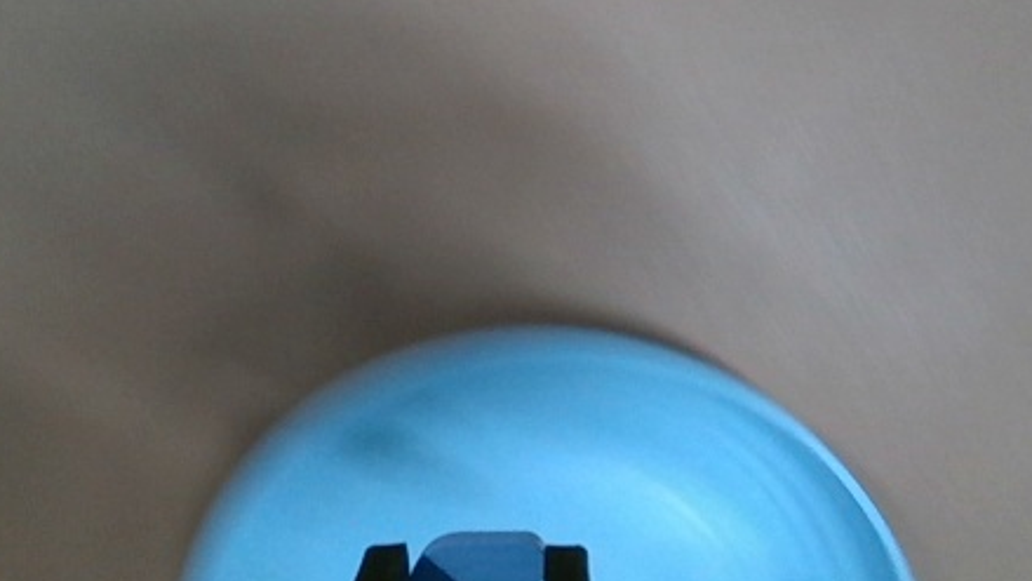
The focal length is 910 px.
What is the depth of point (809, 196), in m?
0.24
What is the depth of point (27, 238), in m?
0.25
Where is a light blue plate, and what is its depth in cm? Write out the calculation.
Location: (744, 551)
Opposite edges: (218, 504), (901, 550)
Apparent size = sqrt((901 - 218)^2 + (550 - 504)^2) = 685 px
Real size ≈ 17.8 cm
Distance from the camera = focal length * real size / apparent size = 910 * 17.8 / 685 = 23.6 cm
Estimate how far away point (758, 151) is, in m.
0.24
